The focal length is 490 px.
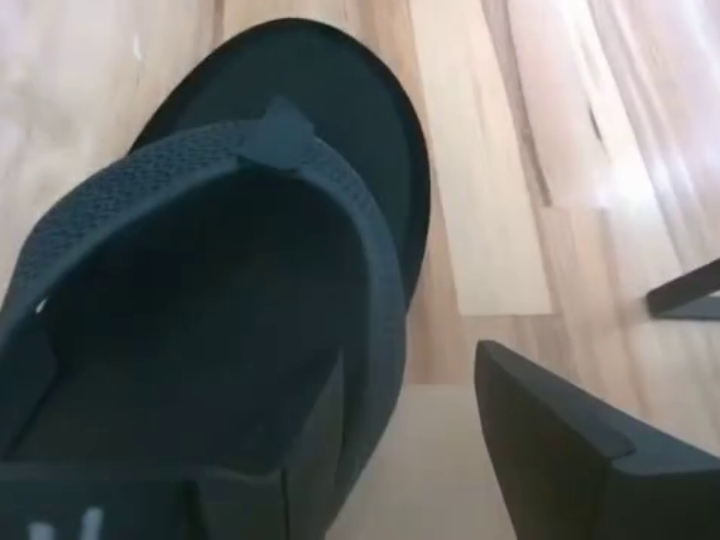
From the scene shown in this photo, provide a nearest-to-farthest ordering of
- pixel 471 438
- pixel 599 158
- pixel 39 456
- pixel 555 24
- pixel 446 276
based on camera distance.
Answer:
1. pixel 39 456
2. pixel 471 438
3. pixel 446 276
4. pixel 599 158
5. pixel 555 24

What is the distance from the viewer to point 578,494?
64 millimetres

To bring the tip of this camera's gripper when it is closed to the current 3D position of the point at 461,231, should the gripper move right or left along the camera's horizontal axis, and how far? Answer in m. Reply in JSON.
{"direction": "right", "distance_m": 0.029}

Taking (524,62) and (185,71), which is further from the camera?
(524,62)

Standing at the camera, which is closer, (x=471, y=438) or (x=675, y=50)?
(x=471, y=438)

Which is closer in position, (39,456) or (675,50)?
(39,456)

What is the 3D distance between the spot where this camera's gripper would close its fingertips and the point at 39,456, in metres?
0.093

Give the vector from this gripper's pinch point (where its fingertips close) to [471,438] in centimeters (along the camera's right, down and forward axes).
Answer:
(2.6, 4.0, 6.0)

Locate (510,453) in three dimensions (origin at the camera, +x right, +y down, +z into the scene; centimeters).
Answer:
(2.7, 3.2, 8.5)

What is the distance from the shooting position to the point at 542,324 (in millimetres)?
193

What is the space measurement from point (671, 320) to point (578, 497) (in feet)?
0.580

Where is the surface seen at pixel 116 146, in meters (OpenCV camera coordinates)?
(-0.093, -0.047, 0.188)

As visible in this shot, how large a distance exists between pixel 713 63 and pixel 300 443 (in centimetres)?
34.4

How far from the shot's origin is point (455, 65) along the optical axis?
9.50 inches

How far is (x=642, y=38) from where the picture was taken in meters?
0.281

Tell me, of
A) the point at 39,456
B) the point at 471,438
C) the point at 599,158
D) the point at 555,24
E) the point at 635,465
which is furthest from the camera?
the point at 555,24

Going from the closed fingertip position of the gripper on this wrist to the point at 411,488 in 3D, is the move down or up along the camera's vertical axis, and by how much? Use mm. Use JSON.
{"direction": "down", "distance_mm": 52}

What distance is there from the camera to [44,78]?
7.63 inches

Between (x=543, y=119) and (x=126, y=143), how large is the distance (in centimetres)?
18.9

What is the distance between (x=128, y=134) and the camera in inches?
7.52

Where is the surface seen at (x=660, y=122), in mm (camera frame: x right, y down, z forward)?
(161, -79, 255)

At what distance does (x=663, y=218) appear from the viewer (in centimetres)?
22.8

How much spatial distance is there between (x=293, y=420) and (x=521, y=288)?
150mm

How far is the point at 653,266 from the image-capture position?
0.215 metres

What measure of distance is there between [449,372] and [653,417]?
3.34 inches

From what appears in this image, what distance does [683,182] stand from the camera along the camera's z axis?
240 millimetres

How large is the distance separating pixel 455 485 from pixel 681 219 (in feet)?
0.560
